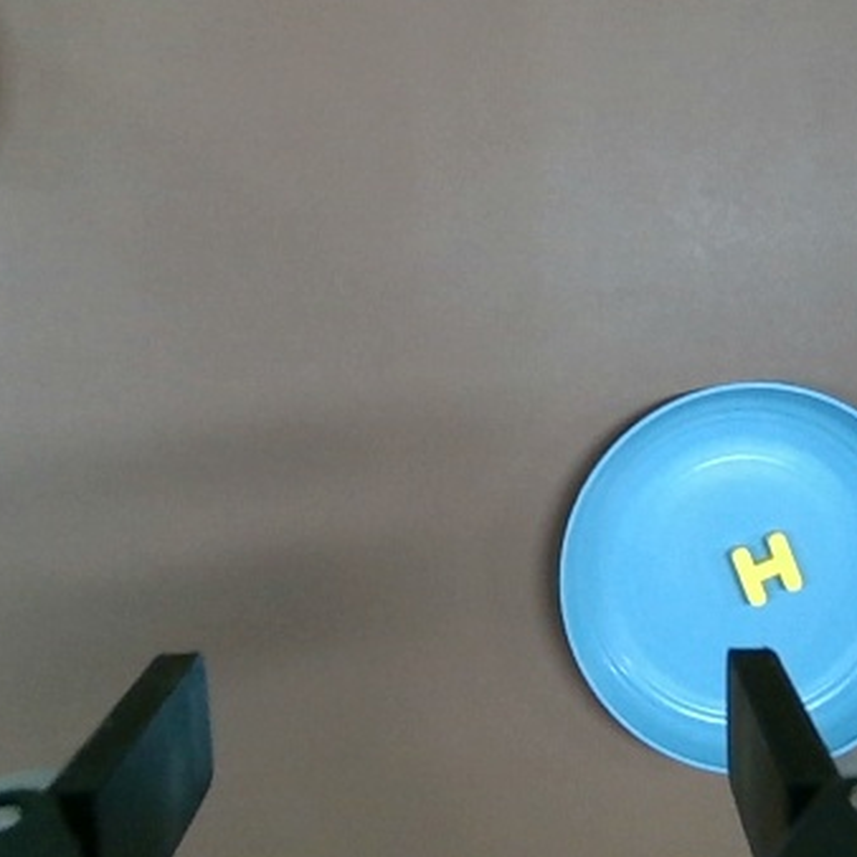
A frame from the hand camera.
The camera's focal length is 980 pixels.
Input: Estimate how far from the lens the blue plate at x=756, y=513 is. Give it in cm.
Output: 51.1 centimetres
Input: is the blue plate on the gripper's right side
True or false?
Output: True
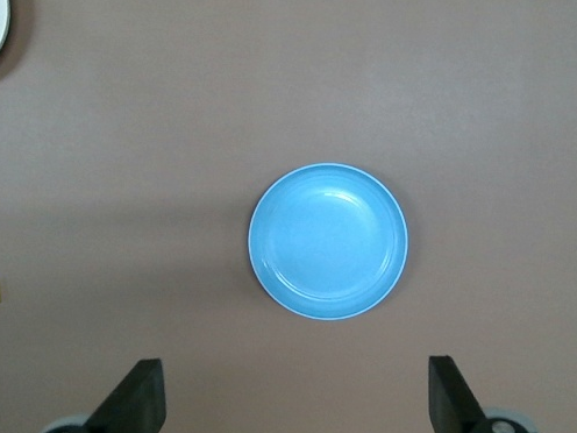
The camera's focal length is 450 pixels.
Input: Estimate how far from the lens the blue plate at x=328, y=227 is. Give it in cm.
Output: 57.5 centimetres
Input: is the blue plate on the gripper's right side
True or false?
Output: True
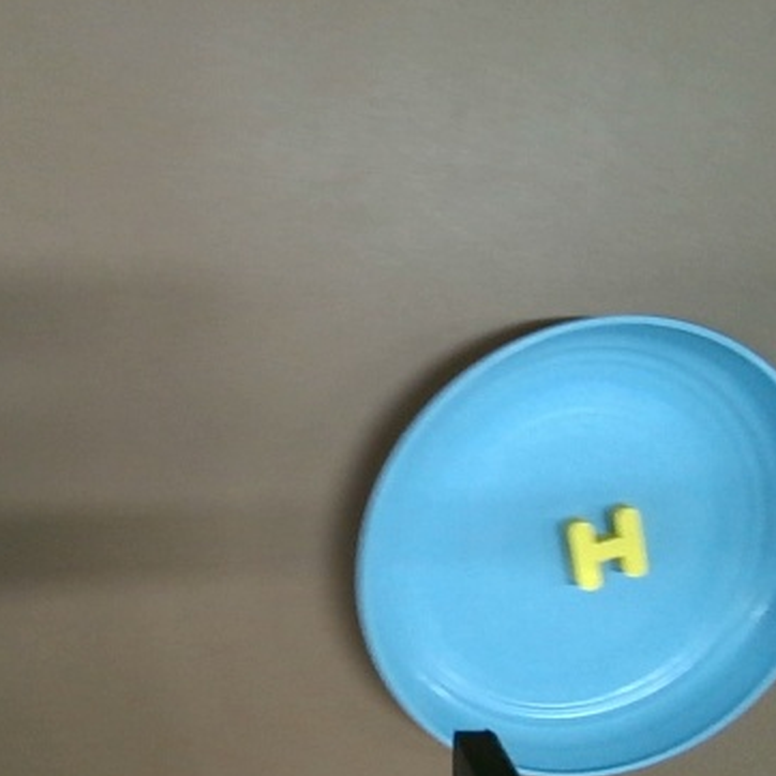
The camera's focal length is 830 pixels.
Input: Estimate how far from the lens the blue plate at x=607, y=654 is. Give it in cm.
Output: 36.2 centimetres
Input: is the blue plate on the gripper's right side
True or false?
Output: True
